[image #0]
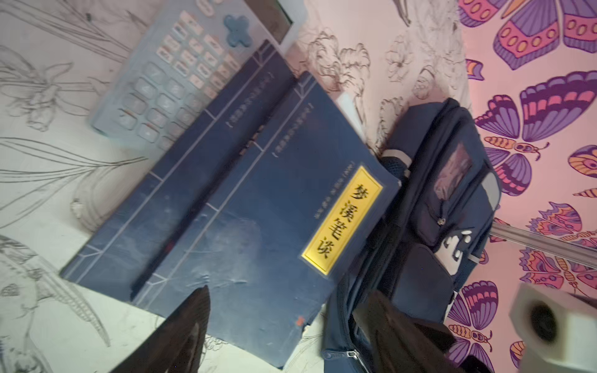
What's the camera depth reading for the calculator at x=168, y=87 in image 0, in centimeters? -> 13.2
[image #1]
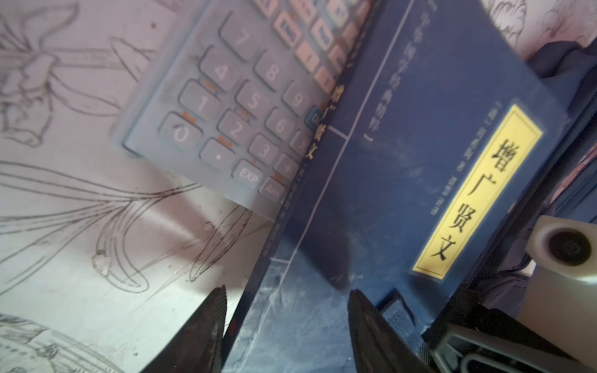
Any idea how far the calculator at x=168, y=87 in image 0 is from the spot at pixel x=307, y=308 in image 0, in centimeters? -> 19.0
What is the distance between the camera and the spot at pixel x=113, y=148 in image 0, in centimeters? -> 13.6
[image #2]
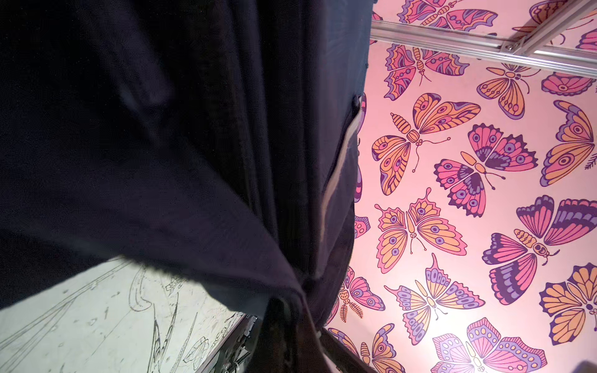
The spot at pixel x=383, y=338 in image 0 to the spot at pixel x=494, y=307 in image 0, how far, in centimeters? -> 86.6
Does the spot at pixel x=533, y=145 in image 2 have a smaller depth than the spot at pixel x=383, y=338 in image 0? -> no
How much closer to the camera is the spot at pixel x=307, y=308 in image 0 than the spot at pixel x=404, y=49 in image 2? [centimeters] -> 43.3
